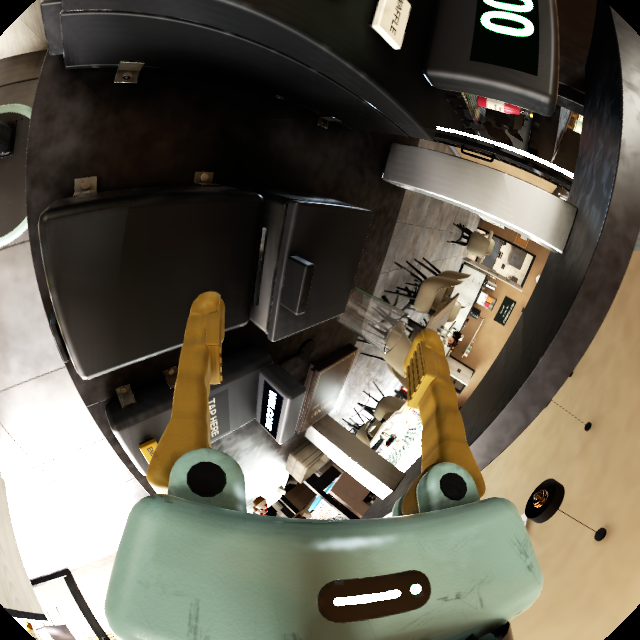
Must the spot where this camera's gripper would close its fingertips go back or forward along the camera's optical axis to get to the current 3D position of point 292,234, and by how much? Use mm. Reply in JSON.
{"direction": "forward", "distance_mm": 39}

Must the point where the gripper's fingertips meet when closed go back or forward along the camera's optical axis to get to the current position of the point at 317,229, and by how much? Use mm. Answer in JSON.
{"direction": "forward", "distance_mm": 55}

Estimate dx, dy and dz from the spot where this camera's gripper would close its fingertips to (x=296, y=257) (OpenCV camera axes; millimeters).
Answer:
(-17, -52, 46)

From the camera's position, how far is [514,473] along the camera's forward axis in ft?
8.38

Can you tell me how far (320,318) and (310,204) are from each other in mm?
120

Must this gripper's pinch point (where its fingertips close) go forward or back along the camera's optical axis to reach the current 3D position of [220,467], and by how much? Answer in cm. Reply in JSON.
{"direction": "back", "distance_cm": 8.6}

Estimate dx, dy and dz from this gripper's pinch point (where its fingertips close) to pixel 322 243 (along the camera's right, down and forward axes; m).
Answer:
(0.001, -0.069, 0.068)

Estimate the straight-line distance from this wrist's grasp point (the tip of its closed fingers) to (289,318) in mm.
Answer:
90

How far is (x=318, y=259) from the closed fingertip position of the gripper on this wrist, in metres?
0.09

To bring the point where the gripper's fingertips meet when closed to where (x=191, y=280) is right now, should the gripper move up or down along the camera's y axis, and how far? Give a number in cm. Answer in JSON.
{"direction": "up", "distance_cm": 3.5}

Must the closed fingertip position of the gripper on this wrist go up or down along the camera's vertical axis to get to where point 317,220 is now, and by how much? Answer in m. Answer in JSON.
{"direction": "up", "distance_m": 0.082}

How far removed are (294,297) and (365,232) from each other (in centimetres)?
11.0

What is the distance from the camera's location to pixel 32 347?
592 millimetres

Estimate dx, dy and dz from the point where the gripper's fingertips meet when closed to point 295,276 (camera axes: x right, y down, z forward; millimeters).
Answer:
(-18, -38, 45)

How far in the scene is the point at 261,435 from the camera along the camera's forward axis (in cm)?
50.1

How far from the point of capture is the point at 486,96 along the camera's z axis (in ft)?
0.40

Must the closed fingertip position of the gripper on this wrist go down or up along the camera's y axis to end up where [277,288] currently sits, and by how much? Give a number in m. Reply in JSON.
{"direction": "up", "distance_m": 0.031}

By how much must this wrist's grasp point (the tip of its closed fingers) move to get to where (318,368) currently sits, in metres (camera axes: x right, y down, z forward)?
(-0.003, 0.086, 0.356)

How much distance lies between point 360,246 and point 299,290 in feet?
0.33

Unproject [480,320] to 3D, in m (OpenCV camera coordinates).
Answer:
(5.385, 0.017, 7.506)
